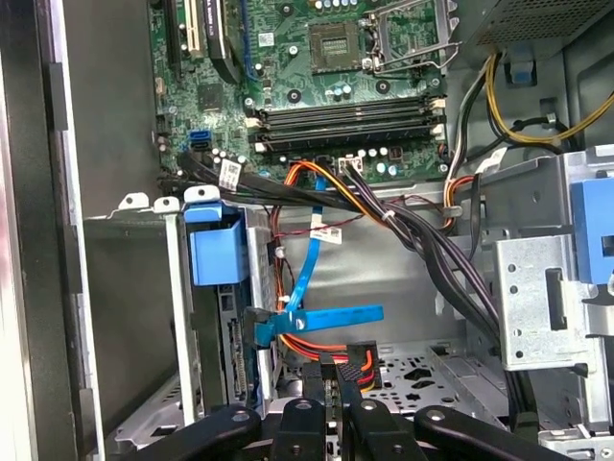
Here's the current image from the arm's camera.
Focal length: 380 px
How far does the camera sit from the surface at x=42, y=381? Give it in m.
0.169 meters from the camera.
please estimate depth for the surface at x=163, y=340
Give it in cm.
About 30.1 centimeters.
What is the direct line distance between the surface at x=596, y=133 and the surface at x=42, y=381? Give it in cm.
Somewhere around 38.2 centimeters.
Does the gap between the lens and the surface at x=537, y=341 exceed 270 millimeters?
no
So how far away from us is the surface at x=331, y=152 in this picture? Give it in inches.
Maybe 12.4 inches.
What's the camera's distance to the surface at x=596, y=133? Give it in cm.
28.2 centimeters.
